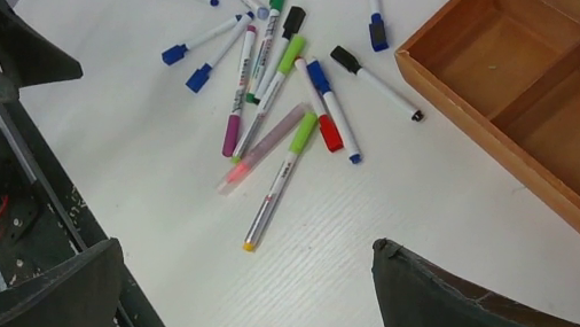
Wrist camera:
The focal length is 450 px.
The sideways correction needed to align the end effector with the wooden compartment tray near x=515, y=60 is 20.5 centimetres to the right.
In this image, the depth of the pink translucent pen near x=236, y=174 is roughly 43.6 centimetres.
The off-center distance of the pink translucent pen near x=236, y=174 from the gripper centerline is 1.1 centimetres to the left.
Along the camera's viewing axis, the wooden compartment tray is 34.0 centimetres out.
